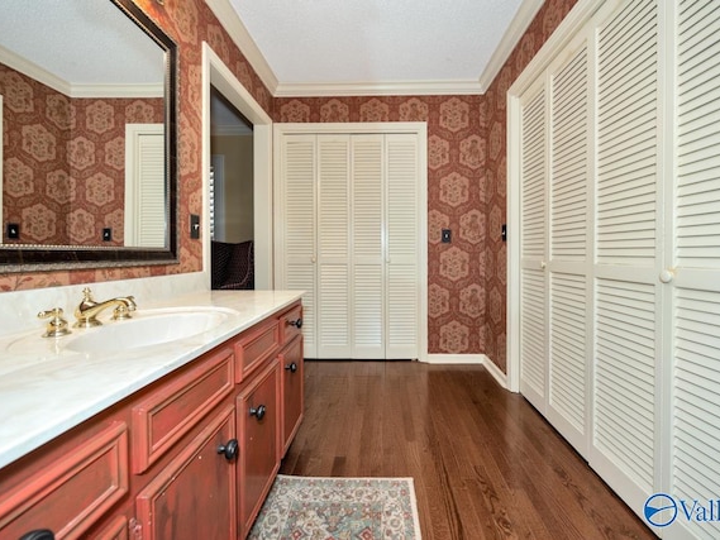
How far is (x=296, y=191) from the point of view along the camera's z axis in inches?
124

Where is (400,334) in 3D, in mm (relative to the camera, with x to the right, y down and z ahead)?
(382, 600, 3144)

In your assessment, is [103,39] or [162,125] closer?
[103,39]

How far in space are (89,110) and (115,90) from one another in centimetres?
18

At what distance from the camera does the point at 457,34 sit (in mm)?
2309

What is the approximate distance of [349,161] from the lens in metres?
3.11

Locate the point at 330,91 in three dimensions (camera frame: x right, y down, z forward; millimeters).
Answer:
(-256, -1604, 3058)

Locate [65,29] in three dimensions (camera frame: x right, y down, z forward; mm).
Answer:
(-945, -772, 1119)

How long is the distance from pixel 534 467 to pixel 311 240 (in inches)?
93.1

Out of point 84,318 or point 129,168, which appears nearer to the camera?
point 84,318

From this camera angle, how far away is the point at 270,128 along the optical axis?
10.1 ft

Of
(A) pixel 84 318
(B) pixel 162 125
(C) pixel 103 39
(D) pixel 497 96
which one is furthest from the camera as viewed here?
(D) pixel 497 96

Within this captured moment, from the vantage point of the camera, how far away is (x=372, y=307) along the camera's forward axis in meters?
3.16

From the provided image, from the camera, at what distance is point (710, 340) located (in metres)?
0.98

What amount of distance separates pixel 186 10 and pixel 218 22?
1.21 feet

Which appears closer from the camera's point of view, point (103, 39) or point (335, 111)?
point (103, 39)

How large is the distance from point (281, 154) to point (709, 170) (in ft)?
9.49

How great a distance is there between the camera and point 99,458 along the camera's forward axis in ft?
1.77

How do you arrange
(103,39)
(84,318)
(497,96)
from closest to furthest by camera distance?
(84,318) → (103,39) → (497,96)

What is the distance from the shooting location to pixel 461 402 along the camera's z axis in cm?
227

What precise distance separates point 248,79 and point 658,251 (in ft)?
8.80

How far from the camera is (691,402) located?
3.39 feet

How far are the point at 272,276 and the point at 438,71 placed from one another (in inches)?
89.5
